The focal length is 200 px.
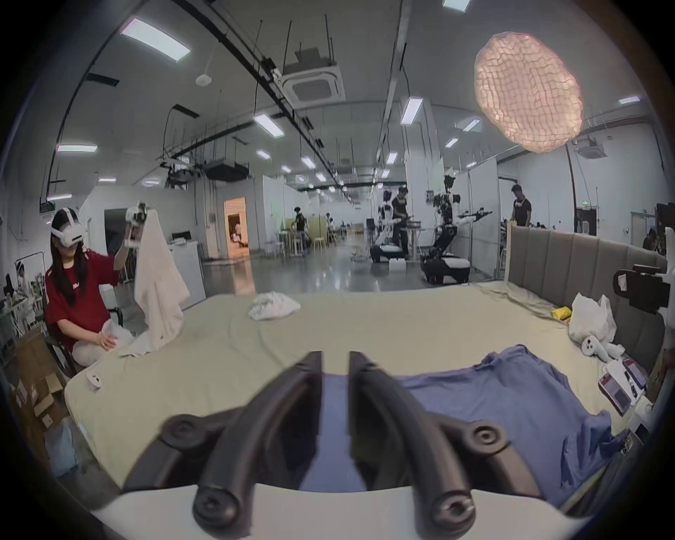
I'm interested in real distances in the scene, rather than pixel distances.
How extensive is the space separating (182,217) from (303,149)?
16.526 feet

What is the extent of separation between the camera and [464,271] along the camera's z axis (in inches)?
94.47

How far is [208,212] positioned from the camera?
614.3 cm

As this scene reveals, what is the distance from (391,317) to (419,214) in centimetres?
544.5

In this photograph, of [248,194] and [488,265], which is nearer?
[488,265]

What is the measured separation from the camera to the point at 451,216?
2343mm

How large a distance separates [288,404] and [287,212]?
759.3 cm

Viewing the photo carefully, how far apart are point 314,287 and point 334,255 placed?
2.471 meters

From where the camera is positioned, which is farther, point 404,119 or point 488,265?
point 404,119

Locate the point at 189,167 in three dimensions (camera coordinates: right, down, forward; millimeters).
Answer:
(-5129, -3561, 5007)

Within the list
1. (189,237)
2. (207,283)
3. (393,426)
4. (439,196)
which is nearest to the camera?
(393,426)

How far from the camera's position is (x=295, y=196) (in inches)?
272.46

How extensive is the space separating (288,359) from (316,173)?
24.571 ft

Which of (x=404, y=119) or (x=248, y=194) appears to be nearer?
(x=404, y=119)

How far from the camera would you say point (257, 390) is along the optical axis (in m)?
0.407

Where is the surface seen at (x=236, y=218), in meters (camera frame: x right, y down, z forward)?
(-3.761, -1.953, 6.638)

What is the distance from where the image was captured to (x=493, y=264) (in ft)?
7.853

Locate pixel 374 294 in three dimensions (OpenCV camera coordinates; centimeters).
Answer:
(19.3, 12.7, 104.5)

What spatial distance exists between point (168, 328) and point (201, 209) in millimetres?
7294

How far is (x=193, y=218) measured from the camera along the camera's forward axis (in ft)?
19.747

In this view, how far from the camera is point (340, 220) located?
22.708 ft

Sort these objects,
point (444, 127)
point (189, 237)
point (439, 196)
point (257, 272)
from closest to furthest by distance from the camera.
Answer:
point (439, 196)
point (257, 272)
point (444, 127)
point (189, 237)

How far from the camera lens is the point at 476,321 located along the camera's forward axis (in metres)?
0.631
